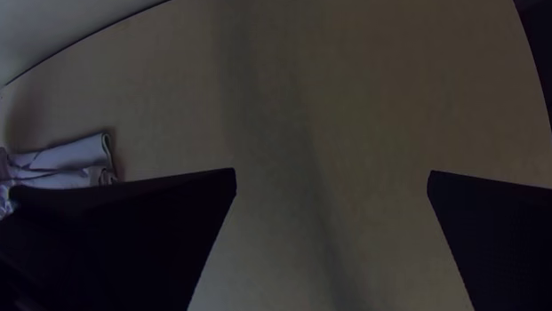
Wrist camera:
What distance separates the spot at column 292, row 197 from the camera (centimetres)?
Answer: Its depth is about 37.0 centimetres.
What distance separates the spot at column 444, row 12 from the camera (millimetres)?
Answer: The depth is 314 millimetres.
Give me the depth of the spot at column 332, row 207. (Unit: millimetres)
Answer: 357 millimetres or so.
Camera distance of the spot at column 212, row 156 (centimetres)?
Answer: It's about 39.8 centimetres away.
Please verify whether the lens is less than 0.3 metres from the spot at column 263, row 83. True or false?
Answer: false
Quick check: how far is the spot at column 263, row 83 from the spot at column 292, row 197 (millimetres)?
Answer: Roughly 146 millimetres.
